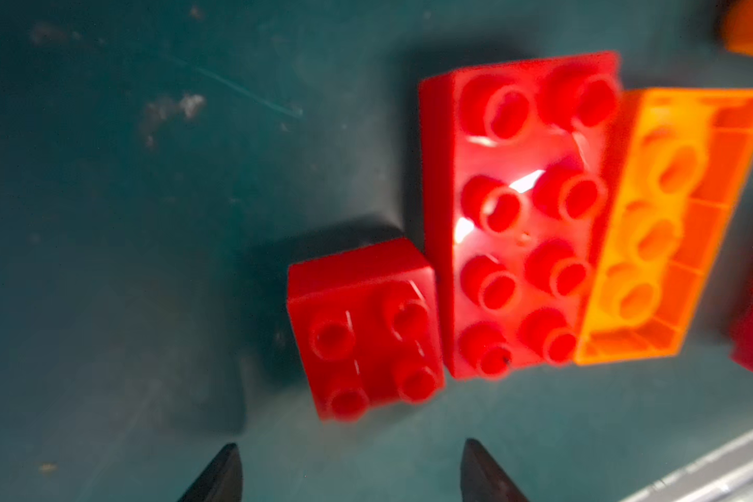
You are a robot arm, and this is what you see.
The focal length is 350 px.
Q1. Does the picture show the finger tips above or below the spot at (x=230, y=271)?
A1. below

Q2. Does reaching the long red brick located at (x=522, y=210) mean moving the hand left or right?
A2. right

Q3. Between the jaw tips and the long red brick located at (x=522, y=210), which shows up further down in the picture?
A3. the jaw tips

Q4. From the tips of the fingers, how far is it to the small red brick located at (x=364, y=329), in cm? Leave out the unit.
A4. 3.8

